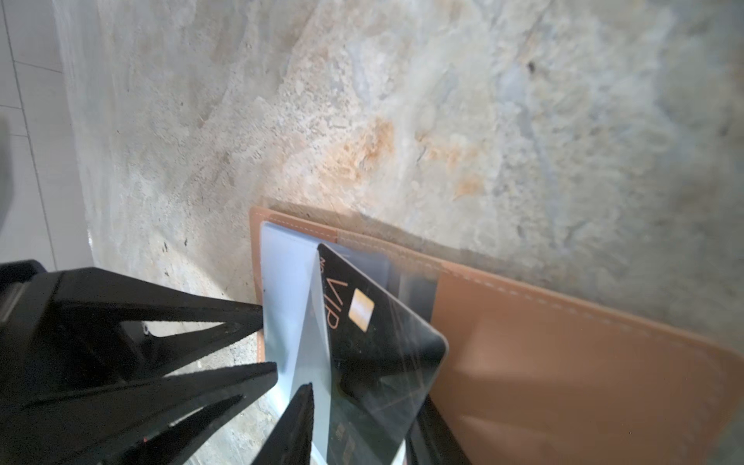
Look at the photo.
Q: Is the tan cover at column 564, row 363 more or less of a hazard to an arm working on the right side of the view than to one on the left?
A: more
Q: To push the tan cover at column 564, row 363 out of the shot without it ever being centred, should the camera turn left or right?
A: left
